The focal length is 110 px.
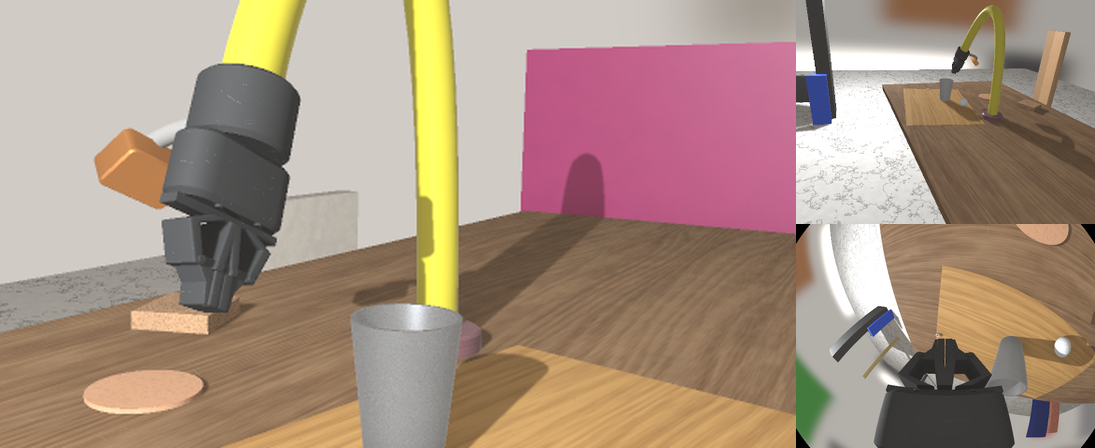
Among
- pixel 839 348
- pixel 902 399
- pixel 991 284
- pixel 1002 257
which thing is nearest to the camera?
pixel 902 399

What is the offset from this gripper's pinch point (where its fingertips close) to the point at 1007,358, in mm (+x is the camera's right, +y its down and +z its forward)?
(101, 25, 40)

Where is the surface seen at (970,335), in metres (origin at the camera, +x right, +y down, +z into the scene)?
(0.057, -0.002, 0.246)

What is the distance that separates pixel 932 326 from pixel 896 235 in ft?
0.794

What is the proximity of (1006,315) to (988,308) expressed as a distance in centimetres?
3.6

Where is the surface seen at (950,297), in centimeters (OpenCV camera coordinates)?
(0.9, -7.5, 20.4)

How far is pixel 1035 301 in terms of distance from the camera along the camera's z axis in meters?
0.130

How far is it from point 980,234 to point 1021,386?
0.253m

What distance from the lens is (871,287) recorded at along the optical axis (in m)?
1.679

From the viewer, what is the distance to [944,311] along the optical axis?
23.4cm

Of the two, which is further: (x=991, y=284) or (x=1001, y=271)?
(x=991, y=284)

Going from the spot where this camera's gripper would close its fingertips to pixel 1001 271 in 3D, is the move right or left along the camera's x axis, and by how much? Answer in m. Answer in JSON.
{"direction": "right", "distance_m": 0.086}

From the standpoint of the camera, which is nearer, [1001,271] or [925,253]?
[1001,271]

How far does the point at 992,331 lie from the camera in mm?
213

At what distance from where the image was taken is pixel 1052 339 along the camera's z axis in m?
0.148

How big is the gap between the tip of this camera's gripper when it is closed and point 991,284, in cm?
12.7

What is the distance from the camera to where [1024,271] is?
112mm

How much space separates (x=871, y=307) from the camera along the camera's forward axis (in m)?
2.157

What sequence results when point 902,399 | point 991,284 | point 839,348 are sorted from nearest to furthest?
point 902,399 < point 991,284 < point 839,348

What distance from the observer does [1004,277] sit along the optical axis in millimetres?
135

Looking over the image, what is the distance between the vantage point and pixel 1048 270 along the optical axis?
8.8cm

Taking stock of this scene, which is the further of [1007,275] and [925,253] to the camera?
[925,253]

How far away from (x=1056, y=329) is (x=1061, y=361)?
11.2 centimetres

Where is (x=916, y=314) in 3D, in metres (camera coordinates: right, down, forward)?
(-0.076, -0.058, 0.279)

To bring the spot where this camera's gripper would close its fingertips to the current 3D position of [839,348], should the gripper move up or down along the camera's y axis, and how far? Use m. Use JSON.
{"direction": "down", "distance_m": 0.187}

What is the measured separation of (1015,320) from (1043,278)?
0.092 metres

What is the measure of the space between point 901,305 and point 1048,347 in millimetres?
383
